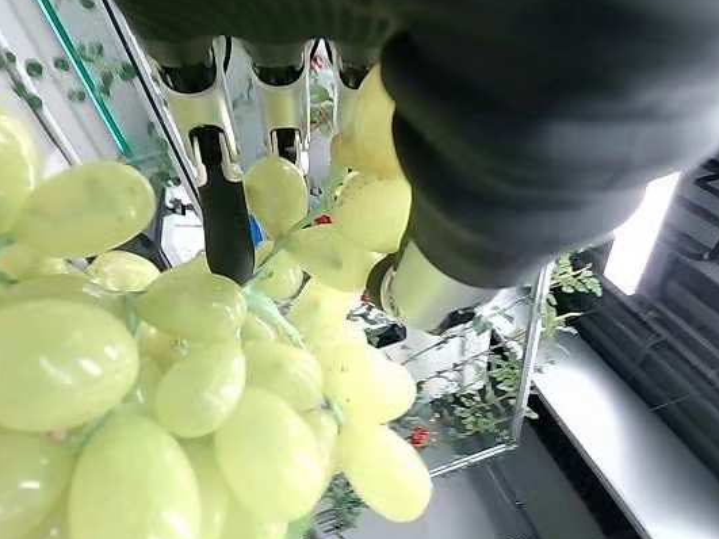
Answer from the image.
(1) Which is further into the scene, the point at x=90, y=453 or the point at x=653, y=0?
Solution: the point at x=90, y=453
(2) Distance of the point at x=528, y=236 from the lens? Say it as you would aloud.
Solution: seven centimetres
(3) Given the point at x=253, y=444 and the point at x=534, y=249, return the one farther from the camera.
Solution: the point at x=253, y=444
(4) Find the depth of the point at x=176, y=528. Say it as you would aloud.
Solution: eight centimetres
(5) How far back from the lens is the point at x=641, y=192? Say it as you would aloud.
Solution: seven centimetres
